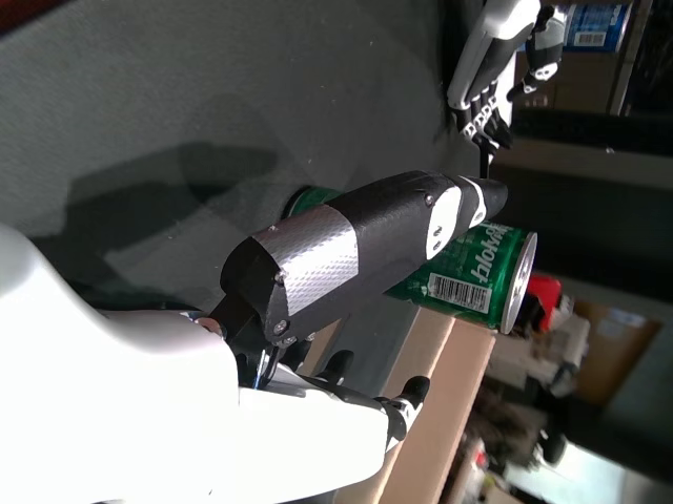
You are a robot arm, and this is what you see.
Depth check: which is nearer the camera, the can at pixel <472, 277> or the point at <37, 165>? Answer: point at <37, 165>
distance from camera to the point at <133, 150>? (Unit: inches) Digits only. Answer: 6.1
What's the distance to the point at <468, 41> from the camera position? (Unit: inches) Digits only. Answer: 14.3
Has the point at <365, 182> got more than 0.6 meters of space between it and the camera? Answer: No.
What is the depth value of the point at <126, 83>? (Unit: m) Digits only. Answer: 0.146
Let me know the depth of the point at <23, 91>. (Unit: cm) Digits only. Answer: 12.1
